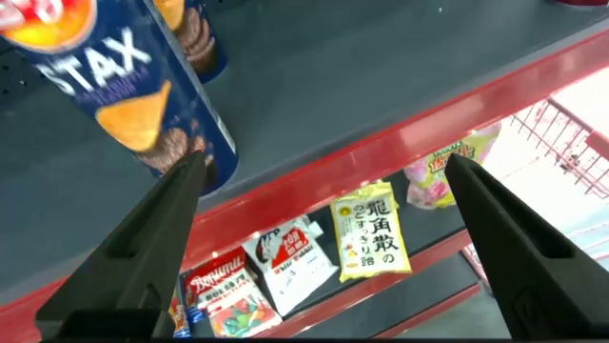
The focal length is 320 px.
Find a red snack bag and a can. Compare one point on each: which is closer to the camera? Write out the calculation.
Red snack bag: pixel (231, 299), depth ≈ 58.5 cm
Can: pixel (100, 44), depth ≈ 14.4 cm
Depths: 14.4 < 58.5
Closer to the camera: can
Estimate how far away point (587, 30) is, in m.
0.263
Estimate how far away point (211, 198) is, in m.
0.242
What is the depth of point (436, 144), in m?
0.271
